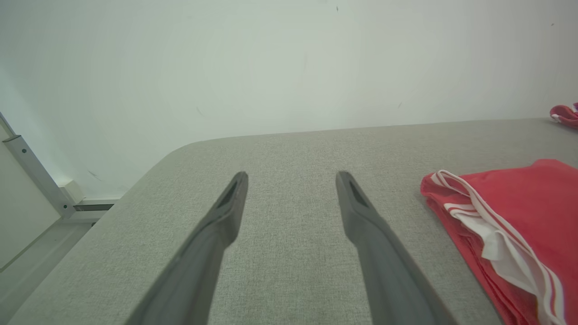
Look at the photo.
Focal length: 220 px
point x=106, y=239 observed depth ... 27.4cm
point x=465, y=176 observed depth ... 27.6cm
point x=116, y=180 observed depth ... 81.1cm
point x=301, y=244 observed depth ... 23.7cm
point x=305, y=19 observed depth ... 53.9cm
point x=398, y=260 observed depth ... 6.6cm
